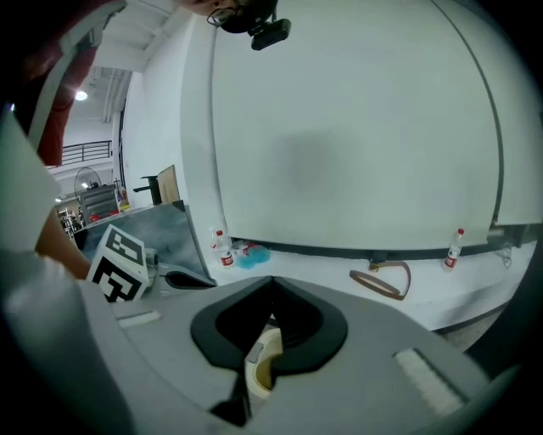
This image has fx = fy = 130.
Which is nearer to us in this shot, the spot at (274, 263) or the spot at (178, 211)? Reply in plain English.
Should be the spot at (178, 211).
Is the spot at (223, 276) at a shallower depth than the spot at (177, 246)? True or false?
false
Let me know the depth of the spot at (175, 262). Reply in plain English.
Looks like 51.7 cm.
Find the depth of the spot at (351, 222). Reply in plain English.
Somewhere near 50.0 cm.
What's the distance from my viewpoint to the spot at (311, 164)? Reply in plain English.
The spot at (311, 164) sits about 50.4 cm away.
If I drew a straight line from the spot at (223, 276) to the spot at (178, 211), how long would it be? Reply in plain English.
It's about 42.0 cm.
